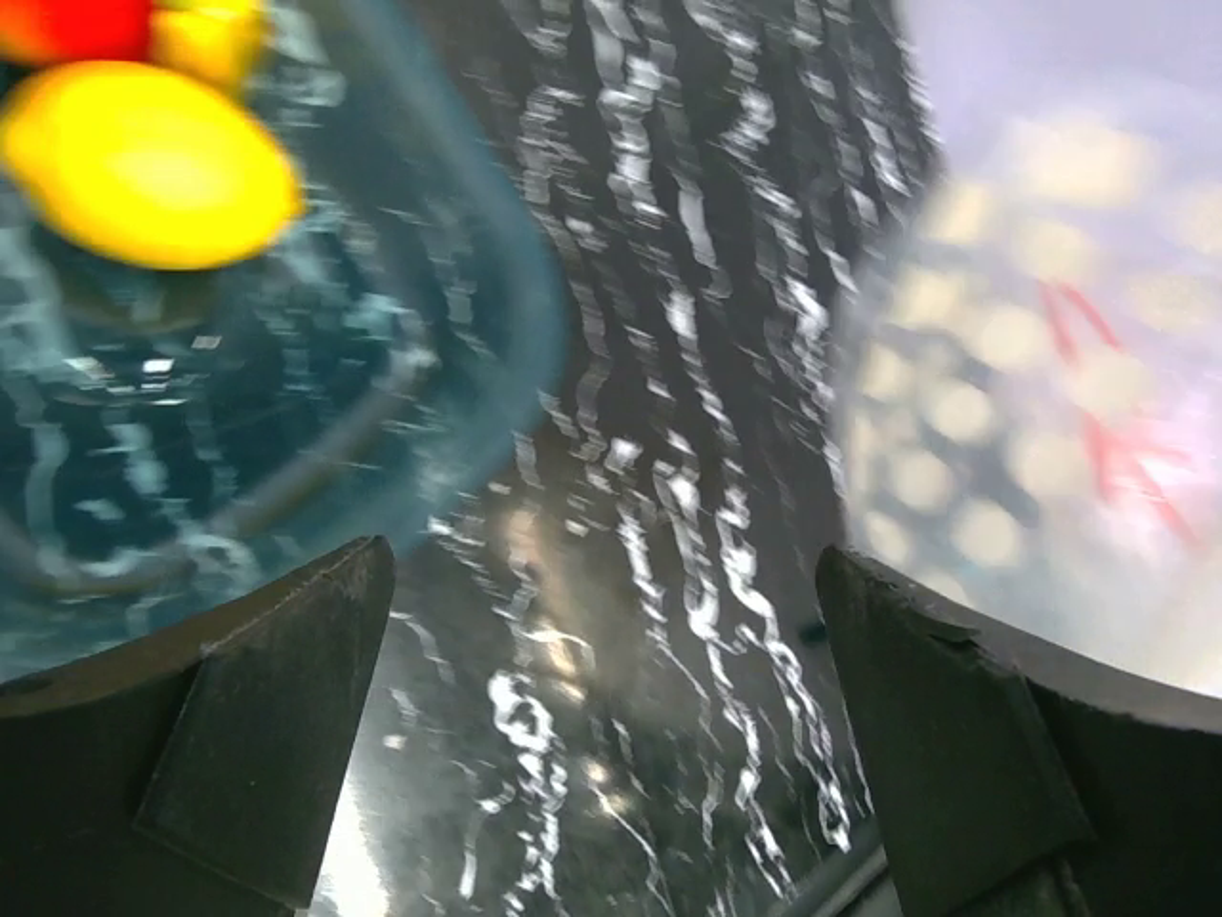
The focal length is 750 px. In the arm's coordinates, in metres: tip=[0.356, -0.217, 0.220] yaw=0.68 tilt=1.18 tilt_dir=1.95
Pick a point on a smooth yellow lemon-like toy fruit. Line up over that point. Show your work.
Smooth yellow lemon-like toy fruit: at (134, 157)
Where the gripper would land: (320, 595)
Gap right in the image ≈ -0.089 m
Gap up in the image ≈ 0.134 m
Image right, in the arm's axes = (cos(yaw), sin(yaw)) = (cos(0.68), sin(0.68)) = (0.778, 0.629)
Image up, in the arm's axes = (-sin(yaw), cos(yaw)) = (-0.629, 0.778)
Move = gap right · image right + gap up · image up = -0.089 · (0.778, 0.629) + 0.134 · (-0.629, 0.778) = (-0.154, 0.048) m
New position = tip + move = (0.356, -0.217) + (-0.154, 0.048) = (0.202, -0.169) m
Length of the move = √((-0.154)² + 0.048²) = 0.161 m
Lined up to begin with (within 0.02 m)? 0.161 ≥ 0.02, so no
